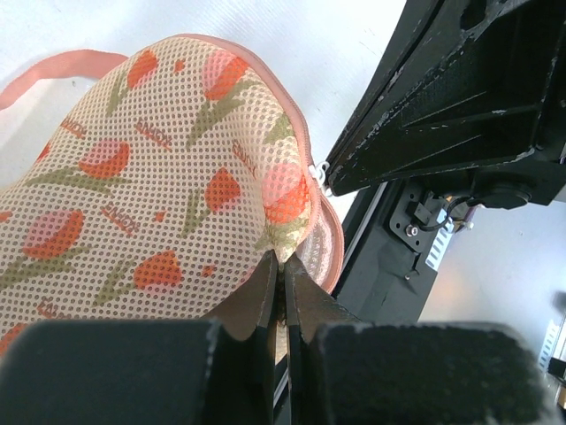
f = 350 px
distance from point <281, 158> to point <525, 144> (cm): 9.5
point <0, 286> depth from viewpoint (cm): 16.0
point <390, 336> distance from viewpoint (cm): 3.3
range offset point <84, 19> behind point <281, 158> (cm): 10.5
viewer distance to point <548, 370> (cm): 59.8
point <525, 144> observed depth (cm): 13.3
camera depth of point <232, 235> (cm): 16.0
